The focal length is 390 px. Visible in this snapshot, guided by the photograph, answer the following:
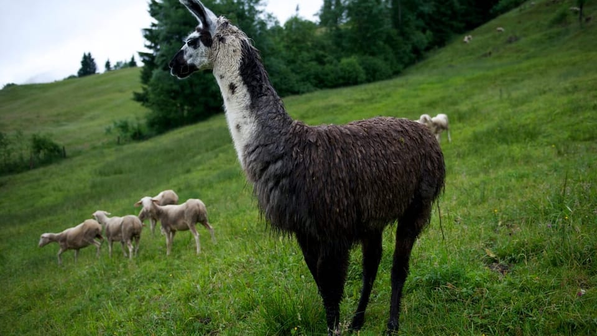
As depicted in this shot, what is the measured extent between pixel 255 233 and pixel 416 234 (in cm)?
377

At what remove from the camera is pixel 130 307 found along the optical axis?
5578mm

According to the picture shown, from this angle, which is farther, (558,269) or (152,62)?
(152,62)

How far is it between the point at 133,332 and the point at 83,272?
4.32 metres

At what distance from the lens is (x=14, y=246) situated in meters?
13.1

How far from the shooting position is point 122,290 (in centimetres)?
669

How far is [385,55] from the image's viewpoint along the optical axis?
52.2 metres

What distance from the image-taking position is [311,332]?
376cm

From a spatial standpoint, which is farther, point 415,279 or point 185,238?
point 185,238

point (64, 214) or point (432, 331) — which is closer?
point (432, 331)

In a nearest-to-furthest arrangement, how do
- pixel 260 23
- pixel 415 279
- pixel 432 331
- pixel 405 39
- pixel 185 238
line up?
pixel 432 331 → pixel 415 279 → pixel 185 238 → pixel 260 23 → pixel 405 39

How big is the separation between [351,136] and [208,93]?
127 feet

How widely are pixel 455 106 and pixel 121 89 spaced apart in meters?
62.7

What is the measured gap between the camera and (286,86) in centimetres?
4603

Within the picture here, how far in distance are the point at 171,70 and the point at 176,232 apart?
25.9 feet

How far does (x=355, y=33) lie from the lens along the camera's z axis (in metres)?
54.4

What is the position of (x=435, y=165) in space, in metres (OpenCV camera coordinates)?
(1.35, -0.03, 3.84)

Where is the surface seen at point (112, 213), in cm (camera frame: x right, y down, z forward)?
(-672, 163, 1404)

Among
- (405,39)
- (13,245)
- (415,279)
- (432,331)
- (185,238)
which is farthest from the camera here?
(405,39)

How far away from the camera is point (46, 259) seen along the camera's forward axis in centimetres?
1080

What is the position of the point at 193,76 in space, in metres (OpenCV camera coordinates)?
(-10.68, -9.23, 39.28)

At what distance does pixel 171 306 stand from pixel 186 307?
52cm

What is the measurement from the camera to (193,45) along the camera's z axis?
149 inches
